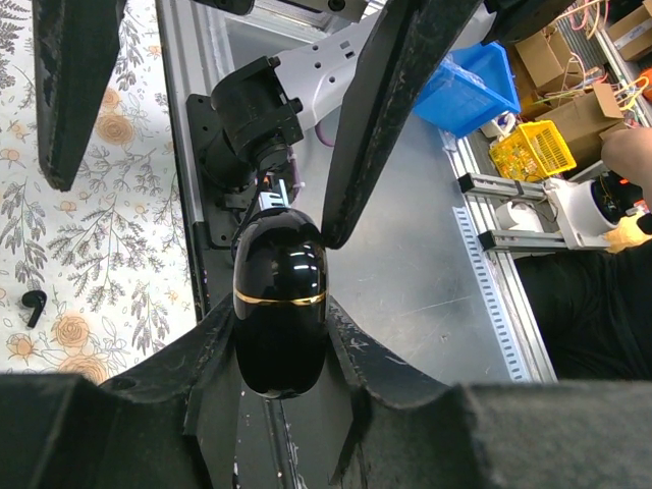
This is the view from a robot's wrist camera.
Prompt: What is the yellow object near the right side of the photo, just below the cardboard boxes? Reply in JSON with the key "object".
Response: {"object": "plastic basket"}

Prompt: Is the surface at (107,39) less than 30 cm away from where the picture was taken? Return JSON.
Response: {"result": true}

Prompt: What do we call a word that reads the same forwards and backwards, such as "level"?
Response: It is called a palindrome.

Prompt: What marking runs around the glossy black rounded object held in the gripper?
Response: A thin gold-coloured line runs around it.

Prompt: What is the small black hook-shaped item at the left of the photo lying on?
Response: It is lying on a white surface printed with flowers and leafy sprigs.

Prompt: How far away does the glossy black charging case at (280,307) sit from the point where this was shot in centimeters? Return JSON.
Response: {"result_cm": 9.5}

